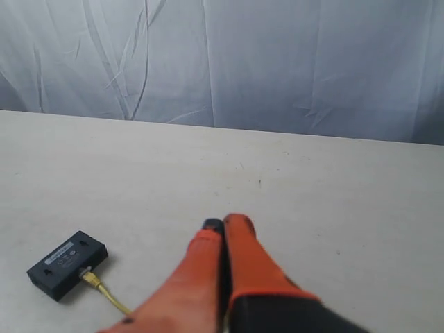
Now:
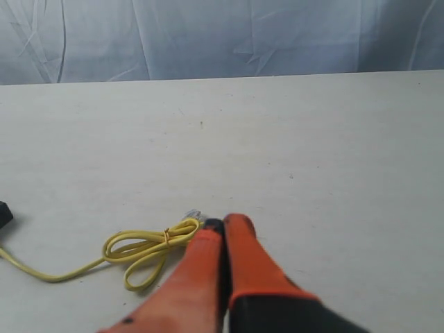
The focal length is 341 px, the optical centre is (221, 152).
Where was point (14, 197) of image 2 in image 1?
[107, 235]
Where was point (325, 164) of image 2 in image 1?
[370, 244]
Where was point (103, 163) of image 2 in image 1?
[177, 212]
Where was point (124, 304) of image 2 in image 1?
out of view
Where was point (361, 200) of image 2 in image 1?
[400, 288]
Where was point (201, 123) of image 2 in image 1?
[260, 182]
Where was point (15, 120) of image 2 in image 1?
[104, 157]
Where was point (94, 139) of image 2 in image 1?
[168, 186]
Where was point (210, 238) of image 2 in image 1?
on the gripper
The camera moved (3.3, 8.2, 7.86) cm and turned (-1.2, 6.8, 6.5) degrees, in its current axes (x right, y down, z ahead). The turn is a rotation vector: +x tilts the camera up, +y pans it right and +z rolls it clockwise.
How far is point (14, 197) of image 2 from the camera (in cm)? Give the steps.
Match in image 1: (107, 235)
Lens distortion: small
Without the rotation = (107, 235) rotated by (1.2, -6.8, -6.5) degrees = (71, 246)
Parallax in x = 71 - 14 = 57 px
Pixels from centre = 71 - 221 = -150 px
Depth = (focal length × move right - pixels from centre × move ahead) / parallax = (341 × 3.3 - (-150) × 7.86) / 57 = (1125.3 - (-1179)) / 57 = 2304.3 / 57 = 40.4 cm
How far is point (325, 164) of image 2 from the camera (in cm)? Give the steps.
Match in image 1: (370, 244)
Lens distortion: small
Without the rotation = (370, 244) rotated by (1.2, -6.8, -6.5) degrees = (332, 218)
Parallax in y = 218 - 164 = 54 px
Pixels from centre = 218 - 152 = 66 px
Depth = (focal length × move down - pixels from centre × move ahead) / parallax = (341 × 8.2 - 66 × 7.86) / 54 = (2796.2 - 518.76) / 54 = 2277.44 / 54 = 42.2 cm
